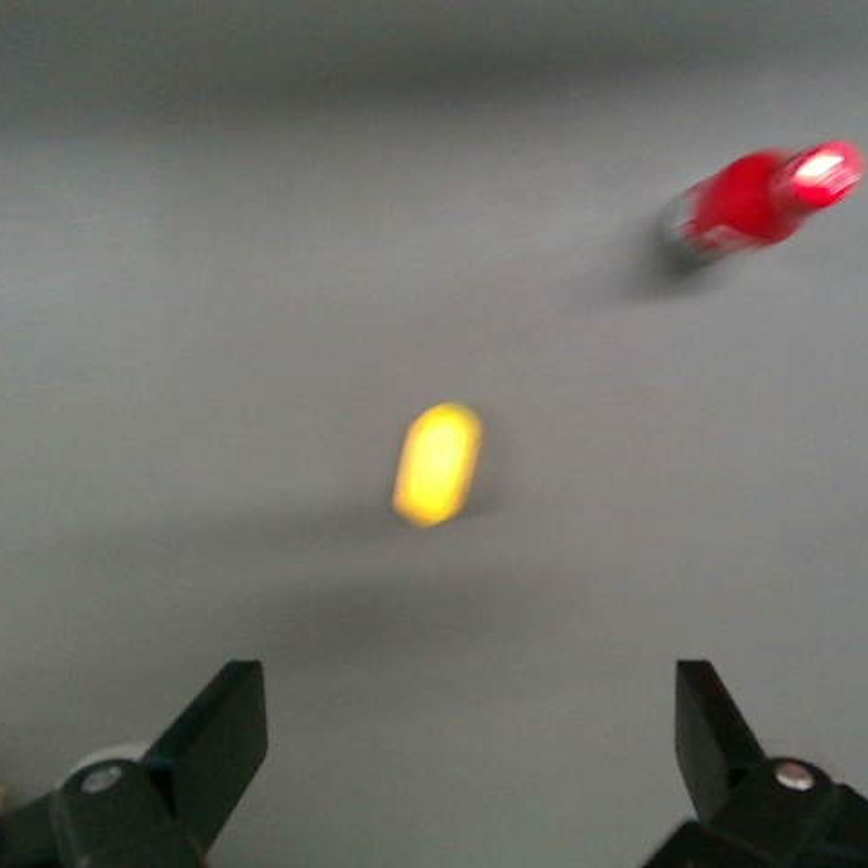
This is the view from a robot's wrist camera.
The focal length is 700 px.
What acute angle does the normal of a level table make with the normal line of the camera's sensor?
11 degrees
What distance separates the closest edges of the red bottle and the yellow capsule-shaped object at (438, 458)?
0.179 m
